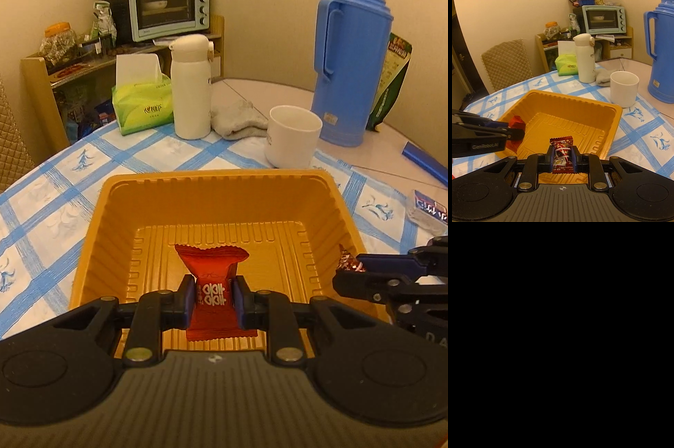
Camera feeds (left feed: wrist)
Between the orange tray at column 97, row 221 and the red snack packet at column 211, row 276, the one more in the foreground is the red snack packet.
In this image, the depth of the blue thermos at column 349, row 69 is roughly 36 cm.
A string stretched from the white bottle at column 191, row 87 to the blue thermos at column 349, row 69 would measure 29 cm.
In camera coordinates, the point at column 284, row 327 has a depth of 7 cm.
